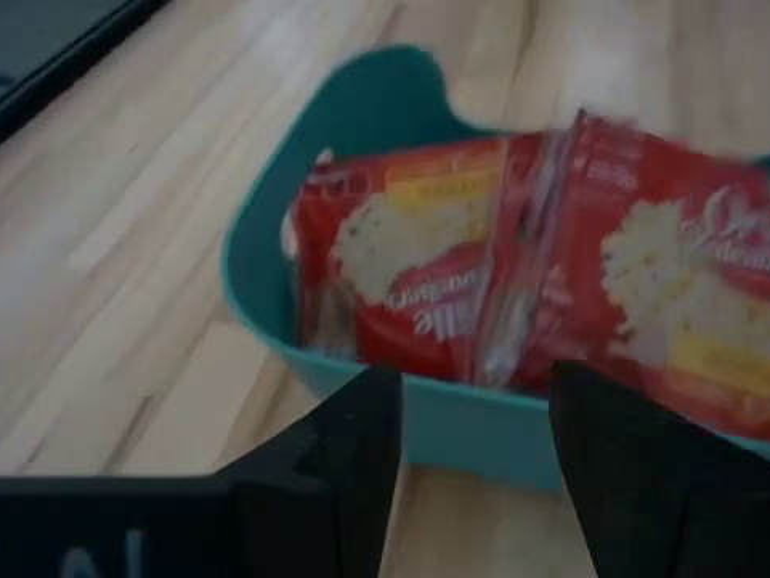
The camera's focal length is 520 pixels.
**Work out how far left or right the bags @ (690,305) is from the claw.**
Right: 3.0 inches

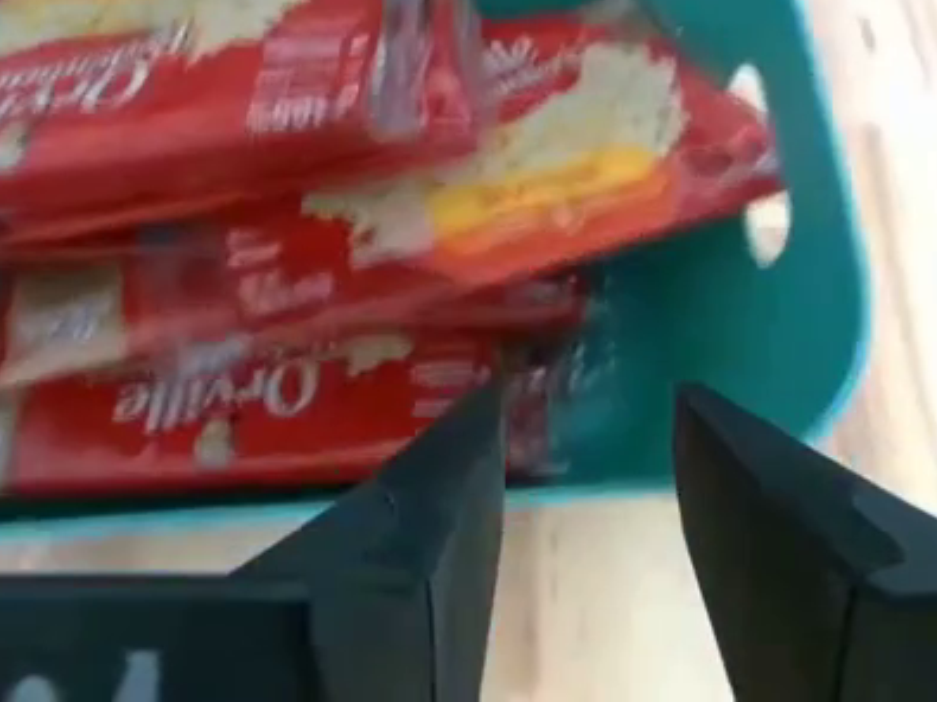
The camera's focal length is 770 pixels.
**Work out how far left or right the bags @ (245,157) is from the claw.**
Left: 3.0 inches

